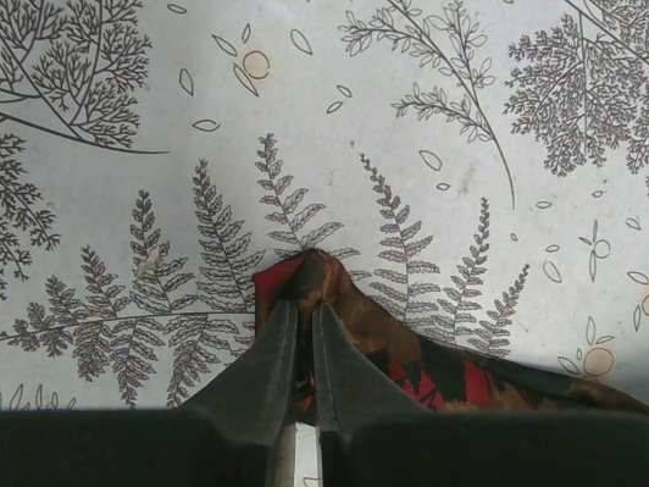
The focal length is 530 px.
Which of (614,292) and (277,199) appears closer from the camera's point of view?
(277,199)

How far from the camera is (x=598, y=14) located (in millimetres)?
168

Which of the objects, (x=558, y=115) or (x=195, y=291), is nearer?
(x=195, y=291)

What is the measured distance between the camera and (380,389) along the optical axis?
0.288 ft

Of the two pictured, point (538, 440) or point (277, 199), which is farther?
point (277, 199)

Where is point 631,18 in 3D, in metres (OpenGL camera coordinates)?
(0.100, 0.073, -0.172)

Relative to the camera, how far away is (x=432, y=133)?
6.27 inches

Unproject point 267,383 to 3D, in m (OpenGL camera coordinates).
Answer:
(-0.010, -0.024, -0.090)

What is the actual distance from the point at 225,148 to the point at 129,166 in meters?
0.03

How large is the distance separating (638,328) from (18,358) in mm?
204

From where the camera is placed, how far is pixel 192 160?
0.14m

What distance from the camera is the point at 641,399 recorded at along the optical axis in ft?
0.65

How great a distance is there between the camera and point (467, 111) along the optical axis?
0.16m

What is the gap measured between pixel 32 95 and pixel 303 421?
0.385 ft

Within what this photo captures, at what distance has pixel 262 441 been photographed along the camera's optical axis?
2.69 inches

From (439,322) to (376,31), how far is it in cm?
9.1

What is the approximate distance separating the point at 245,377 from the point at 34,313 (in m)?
0.08

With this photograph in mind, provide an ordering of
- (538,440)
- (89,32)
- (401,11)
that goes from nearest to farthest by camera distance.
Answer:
(538,440), (89,32), (401,11)

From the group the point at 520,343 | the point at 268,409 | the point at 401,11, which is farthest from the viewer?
the point at 520,343

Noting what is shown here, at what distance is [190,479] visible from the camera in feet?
0.14

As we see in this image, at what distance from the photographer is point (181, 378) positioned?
15.0 cm

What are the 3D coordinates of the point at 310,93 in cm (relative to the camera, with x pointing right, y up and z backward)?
(-0.4, 4.2, -14.8)

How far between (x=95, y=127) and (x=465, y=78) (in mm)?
107
